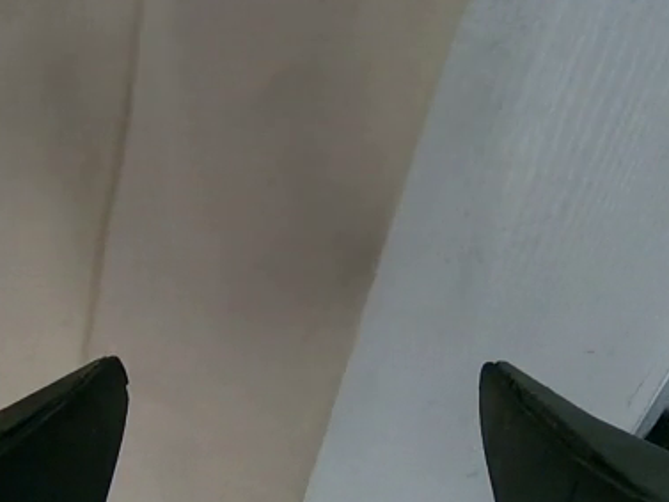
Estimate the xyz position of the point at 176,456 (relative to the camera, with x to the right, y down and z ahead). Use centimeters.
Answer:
(-5.8, 7.6, 25.2)

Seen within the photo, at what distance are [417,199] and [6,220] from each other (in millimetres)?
123

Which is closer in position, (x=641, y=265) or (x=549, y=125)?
(x=549, y=125)

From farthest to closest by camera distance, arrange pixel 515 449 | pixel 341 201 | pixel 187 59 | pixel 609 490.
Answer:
1. pixel 341 201
2. pixel 187 59
3. pixel 515 449
4. pixel 609 490

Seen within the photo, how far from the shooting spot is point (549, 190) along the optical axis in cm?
23.1

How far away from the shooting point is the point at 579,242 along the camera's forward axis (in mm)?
244

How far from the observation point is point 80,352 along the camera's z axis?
0.224 m

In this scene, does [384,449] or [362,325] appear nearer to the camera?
[362,325]

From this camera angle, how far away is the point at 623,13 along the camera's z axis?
0.208 m

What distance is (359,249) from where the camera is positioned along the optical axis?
226 mm

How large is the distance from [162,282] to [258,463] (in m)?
0.087

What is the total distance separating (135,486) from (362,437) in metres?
0.088

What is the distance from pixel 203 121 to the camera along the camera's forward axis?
197mm

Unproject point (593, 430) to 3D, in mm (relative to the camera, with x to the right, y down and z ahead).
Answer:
(38, 26, 102)

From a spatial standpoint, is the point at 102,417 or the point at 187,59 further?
the point at 187,59

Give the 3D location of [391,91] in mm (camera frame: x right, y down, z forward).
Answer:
(16, -46, 204)

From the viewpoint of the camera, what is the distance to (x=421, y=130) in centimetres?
21.2

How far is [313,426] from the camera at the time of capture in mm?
258

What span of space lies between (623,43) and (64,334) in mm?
194

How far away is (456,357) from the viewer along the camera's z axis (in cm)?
25.7

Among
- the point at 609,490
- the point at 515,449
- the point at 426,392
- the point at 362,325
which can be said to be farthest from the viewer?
the point at 426,392

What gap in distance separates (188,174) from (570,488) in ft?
0.471

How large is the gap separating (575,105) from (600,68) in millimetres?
13
